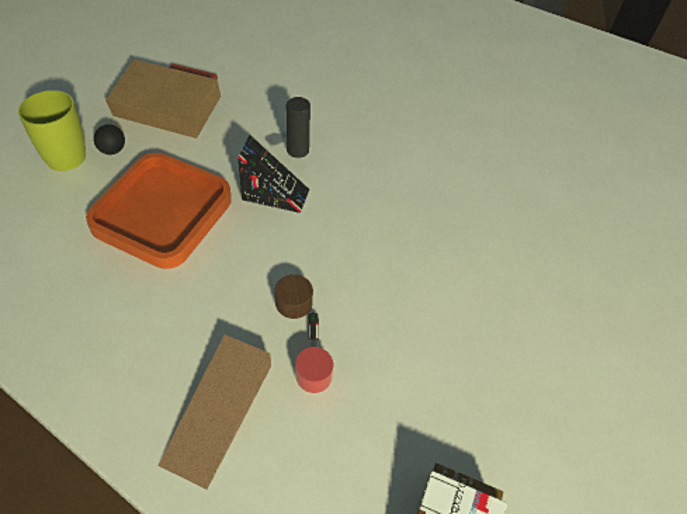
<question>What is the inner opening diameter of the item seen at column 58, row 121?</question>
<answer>6.1 cm</answer>
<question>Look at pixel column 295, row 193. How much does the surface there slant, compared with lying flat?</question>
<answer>44°</answer>
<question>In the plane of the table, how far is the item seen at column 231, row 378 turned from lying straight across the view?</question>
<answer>68°</answer>
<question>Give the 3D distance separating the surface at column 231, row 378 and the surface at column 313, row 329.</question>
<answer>10.1 cm</answer>
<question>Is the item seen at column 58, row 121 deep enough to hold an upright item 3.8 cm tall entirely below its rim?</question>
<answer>yes</answer>
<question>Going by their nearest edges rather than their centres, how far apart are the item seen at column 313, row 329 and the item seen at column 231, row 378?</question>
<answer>4.0 cm</answer>
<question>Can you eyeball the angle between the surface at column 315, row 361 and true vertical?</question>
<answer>90°</answer>
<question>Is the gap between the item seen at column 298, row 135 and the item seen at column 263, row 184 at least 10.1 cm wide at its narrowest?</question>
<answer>no</answer>
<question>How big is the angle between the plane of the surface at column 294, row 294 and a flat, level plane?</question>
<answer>0°</answer>
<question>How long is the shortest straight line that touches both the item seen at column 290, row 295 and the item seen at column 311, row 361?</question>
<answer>5.0 cm</answer>
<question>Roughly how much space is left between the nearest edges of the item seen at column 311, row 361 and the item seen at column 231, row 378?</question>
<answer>2.6 cm</answer>
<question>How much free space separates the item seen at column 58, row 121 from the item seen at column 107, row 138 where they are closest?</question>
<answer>1.1 cm</answer>
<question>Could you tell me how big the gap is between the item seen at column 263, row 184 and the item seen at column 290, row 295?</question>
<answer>10.9 cm</answer>
